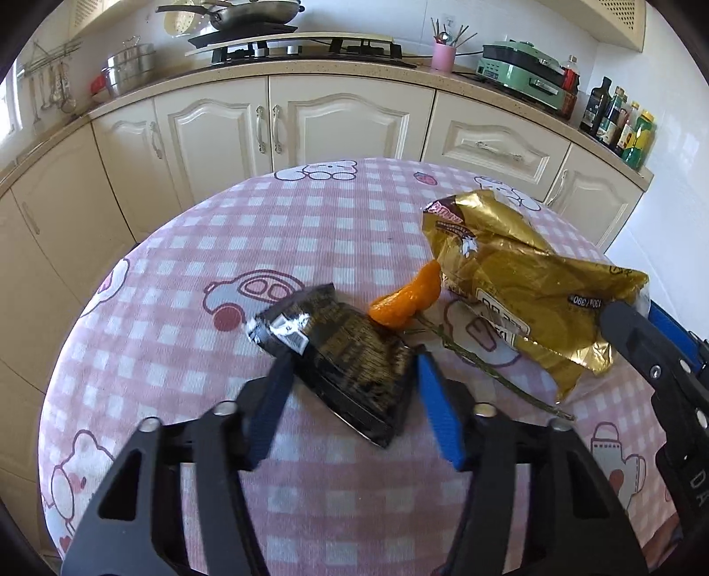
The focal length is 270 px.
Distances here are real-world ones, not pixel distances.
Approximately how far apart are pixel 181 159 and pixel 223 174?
0.556 ft

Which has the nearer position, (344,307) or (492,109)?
(344,307)

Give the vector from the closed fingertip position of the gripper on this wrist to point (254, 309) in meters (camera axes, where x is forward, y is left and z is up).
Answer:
(0.011, 0.054, 0.024)

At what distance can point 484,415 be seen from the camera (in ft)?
0.229

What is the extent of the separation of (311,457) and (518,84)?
35.77 inches

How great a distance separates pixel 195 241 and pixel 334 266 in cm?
10.3

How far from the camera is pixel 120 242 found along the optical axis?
2.955ft

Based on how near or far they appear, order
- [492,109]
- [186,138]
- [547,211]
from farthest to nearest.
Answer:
[186,138]
[492,109]
[547,211]

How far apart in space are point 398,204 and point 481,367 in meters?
0.139

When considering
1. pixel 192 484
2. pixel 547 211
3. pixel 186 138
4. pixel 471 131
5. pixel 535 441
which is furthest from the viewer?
pixel 186 138

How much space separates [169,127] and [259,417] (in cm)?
92.0

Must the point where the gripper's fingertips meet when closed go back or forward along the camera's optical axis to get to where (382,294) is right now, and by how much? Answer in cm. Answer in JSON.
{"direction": "forward", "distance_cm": 2.5}

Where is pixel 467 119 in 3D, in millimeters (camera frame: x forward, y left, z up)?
(530, -273, 410)

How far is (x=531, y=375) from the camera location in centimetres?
12.6

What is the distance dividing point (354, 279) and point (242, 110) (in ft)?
2.249

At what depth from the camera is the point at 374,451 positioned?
10.1 centimetres

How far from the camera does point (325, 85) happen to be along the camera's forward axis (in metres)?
0.513

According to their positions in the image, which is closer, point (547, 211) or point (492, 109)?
point (547, 211)

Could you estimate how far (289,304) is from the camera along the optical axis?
0.124 meters

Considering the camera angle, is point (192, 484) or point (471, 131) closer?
point (192, 484)

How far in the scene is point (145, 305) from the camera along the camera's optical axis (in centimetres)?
13.3

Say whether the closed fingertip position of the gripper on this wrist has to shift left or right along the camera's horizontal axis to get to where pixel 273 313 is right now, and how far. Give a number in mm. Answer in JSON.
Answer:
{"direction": "left", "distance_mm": 38}

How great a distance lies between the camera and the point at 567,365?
91mm

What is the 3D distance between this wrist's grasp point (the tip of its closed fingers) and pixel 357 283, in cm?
4.7

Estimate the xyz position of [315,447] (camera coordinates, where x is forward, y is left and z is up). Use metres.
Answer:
(0.101, 0.016, -0.066)

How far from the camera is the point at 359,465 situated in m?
0.097

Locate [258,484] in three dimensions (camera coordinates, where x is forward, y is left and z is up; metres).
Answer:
(0.087, 0.039, -0.080)
